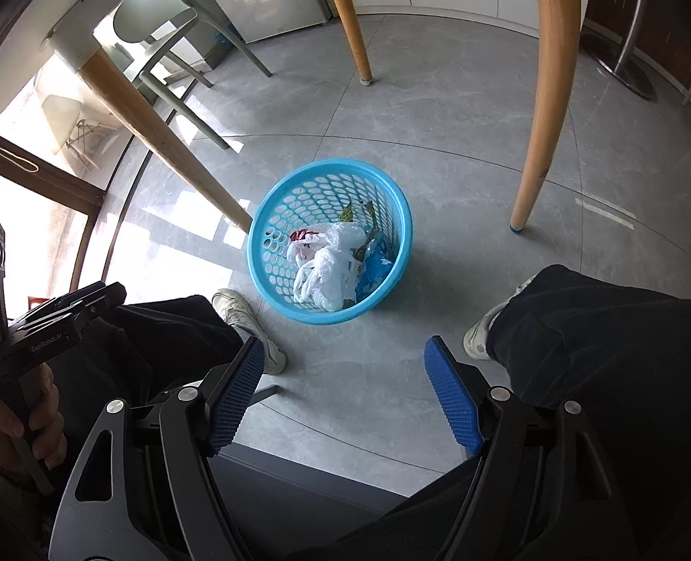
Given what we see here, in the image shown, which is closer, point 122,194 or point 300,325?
point 300,325

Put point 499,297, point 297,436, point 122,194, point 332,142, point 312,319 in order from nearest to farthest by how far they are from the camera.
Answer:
point 312,319, point 499,297, point 297,436, point 332,142, point 122,194

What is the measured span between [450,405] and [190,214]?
38.52 inches

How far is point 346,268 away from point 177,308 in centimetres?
33.7

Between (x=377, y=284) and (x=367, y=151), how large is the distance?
0.442 meters

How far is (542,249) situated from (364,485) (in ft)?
2.021

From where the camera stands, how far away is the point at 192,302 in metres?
0.505

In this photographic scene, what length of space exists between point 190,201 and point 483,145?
0.964 meters

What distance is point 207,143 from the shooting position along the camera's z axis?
891mm

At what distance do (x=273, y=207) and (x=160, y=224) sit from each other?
29.00 inches

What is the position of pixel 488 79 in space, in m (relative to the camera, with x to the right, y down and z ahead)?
(0.476, -0.659, 0.631)

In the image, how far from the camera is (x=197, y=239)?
2.616 ft

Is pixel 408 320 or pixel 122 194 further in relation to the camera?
pixel 122 194

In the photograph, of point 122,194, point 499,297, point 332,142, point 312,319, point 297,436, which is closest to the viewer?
point 312,319

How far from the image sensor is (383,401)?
1.864ft

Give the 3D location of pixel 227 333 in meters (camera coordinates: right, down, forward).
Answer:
(-0.236, 0.107, 0.507)

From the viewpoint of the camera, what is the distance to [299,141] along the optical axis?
29.84 inches

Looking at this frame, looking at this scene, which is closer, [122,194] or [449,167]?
[449,167]

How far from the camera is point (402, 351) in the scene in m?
0.579

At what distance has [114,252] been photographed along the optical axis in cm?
96.8

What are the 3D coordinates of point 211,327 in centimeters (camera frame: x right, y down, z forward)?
(-25.6, 9.1, 47.8)

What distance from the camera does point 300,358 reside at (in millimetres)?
637

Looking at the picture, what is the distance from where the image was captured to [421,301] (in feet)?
1.925
